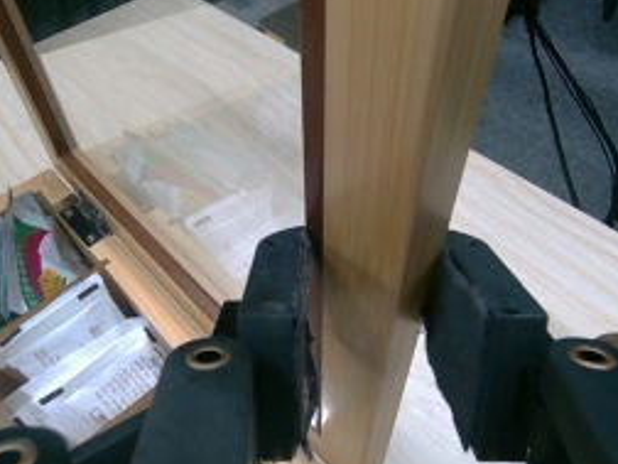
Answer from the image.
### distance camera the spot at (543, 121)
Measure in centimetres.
134.6 cm

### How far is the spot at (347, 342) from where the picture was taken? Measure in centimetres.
11.6 cm

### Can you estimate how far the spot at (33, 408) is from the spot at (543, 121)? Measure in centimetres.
138.1 cm

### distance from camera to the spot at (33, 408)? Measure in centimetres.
21.6 cm

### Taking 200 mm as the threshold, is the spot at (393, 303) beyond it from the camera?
No

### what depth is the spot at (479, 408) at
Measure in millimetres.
76 mm

